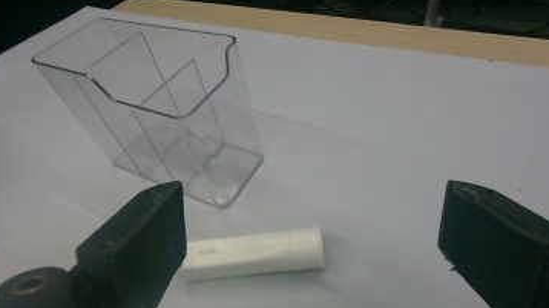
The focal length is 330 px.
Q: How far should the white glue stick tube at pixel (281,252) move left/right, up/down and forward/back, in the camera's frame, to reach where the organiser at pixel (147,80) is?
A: left: 10.0cm, up: 11.5cm, forward: 6.2cm
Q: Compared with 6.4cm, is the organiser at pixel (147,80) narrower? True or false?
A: false
